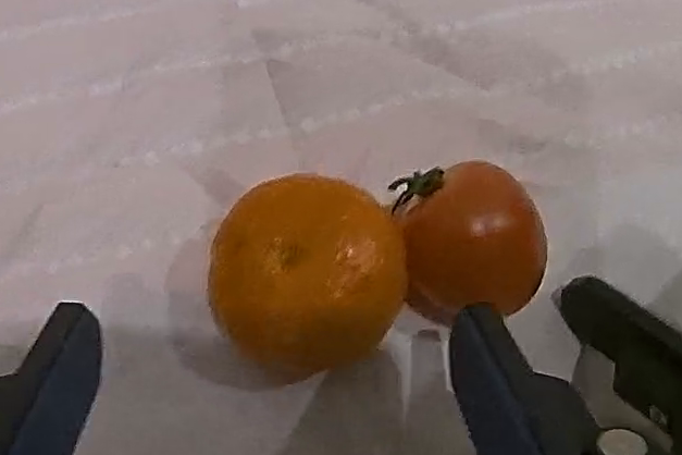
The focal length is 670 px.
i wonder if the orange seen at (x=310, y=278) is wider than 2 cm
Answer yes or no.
yes

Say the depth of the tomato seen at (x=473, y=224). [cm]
13.0 cm

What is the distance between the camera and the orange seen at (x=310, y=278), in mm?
120 mm

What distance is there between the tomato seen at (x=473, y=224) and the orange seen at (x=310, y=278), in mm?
36 mm

